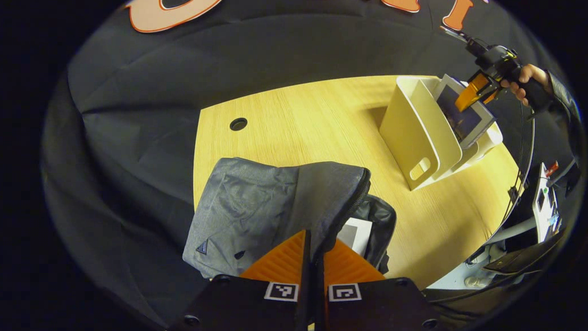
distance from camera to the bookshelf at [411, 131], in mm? Around 328mm.
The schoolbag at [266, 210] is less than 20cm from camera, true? no
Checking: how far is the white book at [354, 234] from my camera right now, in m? About 0.321m from the camera.
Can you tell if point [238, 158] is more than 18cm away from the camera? yes
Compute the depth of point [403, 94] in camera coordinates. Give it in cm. It's about 31.4cm away.
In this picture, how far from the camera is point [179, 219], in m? It's about 0.789m away.
